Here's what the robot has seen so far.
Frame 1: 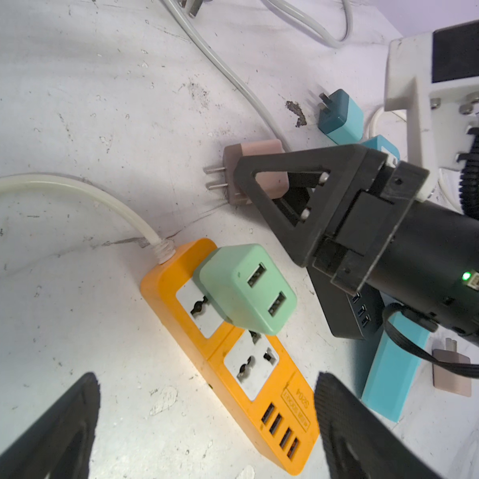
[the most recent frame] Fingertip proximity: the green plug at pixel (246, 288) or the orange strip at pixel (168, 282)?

The green plug

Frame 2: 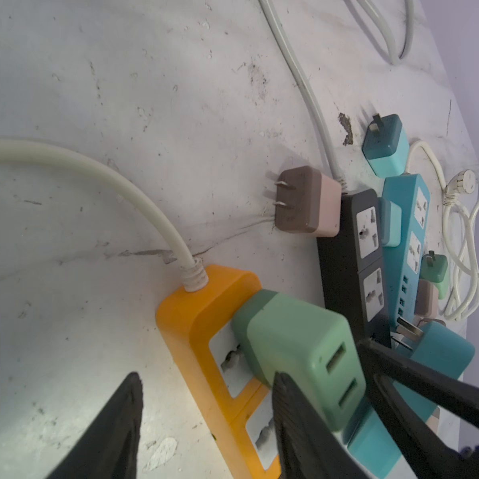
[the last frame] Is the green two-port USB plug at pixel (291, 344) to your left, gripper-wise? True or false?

False

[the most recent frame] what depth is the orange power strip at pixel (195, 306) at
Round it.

5 inches

